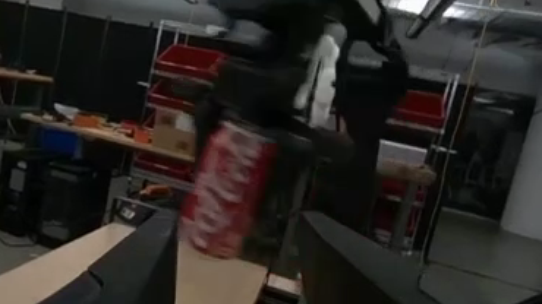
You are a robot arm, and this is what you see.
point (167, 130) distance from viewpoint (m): 2.82
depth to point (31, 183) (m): 2.75
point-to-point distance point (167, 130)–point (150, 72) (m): 1.05
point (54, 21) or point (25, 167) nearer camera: point (25, 167)
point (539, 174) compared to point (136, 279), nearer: point (136, 279)
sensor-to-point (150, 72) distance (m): 3.68
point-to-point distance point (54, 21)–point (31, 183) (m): 1.68
